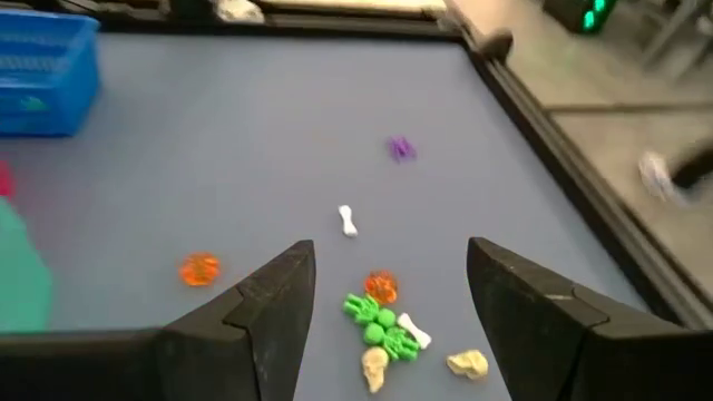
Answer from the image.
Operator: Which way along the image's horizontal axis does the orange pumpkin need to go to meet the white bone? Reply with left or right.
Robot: right
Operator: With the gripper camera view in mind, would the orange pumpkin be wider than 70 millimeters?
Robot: no
